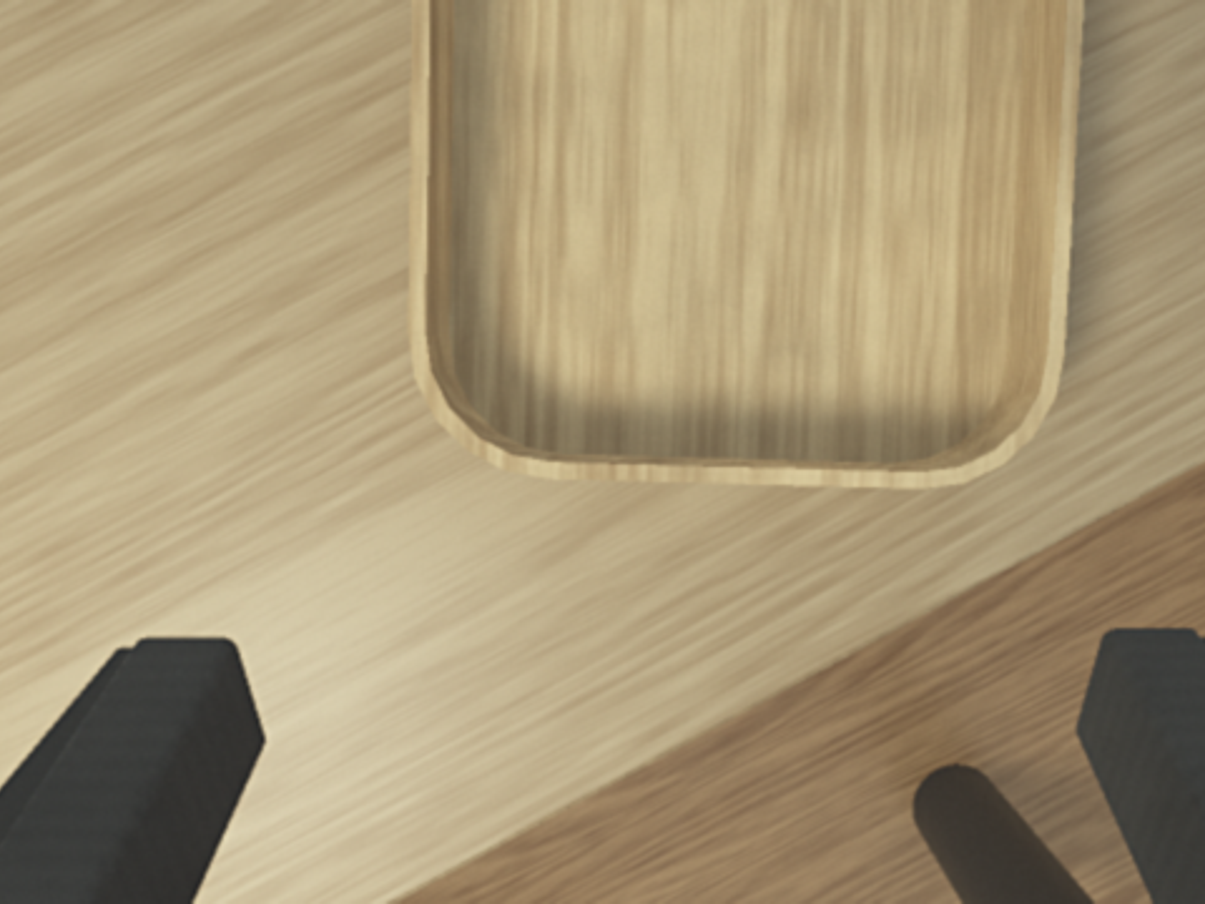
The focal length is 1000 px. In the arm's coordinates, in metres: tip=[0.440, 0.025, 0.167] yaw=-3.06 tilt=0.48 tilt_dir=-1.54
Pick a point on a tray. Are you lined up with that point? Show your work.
Tray: at (741, 234)
Going straight down, the gripper lands at: (659, 479)
Gap right in the picture ≈ 0.026 m
Gap up in the picture ≈ 0.075 m
Picture right, in the arm's axes = (cos(yaw), sin(yaw)) = (cos(-3.06), sin(-3.06)) = (-0.997, -0.082)
Picture up, in the arm's axes = (-sin(yaw), cos(yaw)) = (0.082, -0.997)
Move = gap right * picture right + gap up * picture up = 0.026 * (-0.997, -0.082) + 0.075 * (0.082, -0.997) = (-0.020, -0.077) m
Goal = tip + move = (0.440, 0.025) + (-0.020, -0.077) = (0.420, -0.052) m
Distance to move = sqrt((-0.020)^2 + (-0.077)^2) = 0.080 m
Lined up (within 0.02 m)? 0.080 >= 0.02, so no
